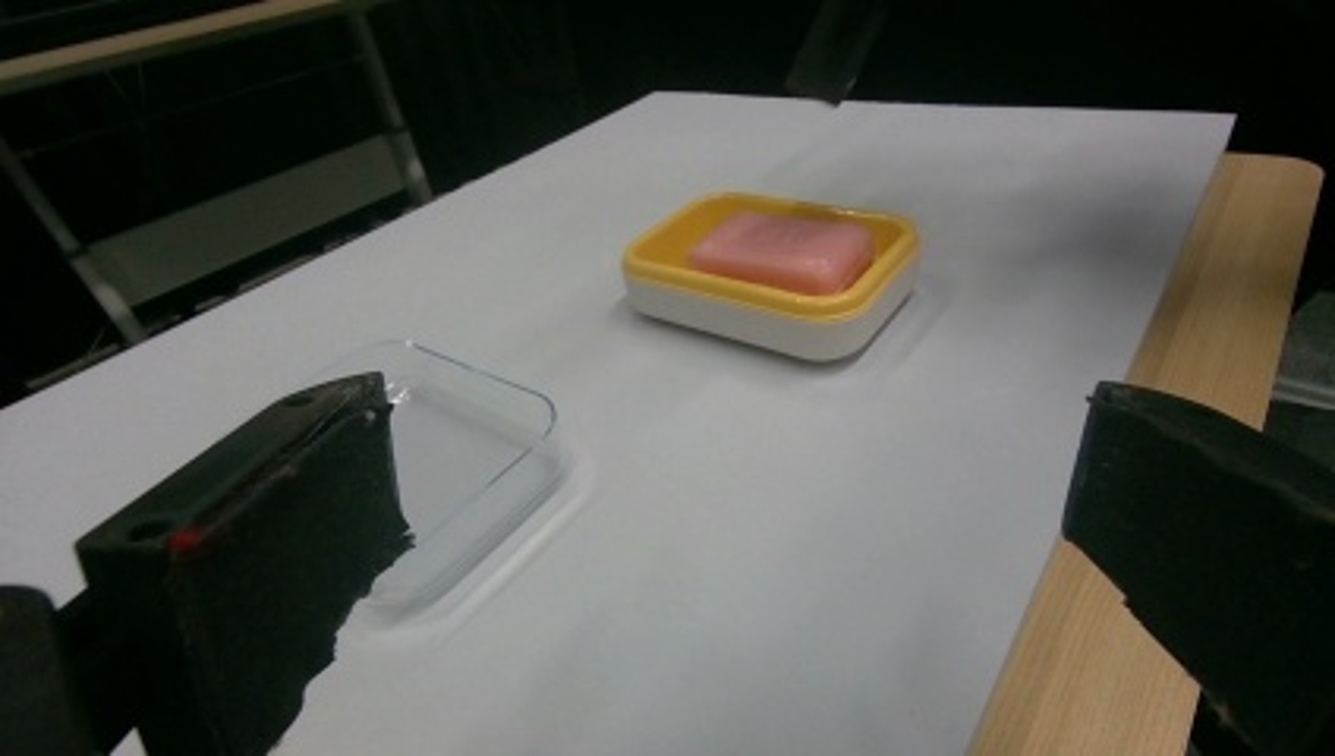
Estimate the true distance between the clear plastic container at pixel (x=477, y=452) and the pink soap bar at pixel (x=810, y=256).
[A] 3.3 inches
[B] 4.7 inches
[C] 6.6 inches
[C] 6.6 inches
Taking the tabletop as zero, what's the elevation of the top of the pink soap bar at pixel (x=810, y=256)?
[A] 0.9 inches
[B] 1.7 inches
[B] 1.7 inches
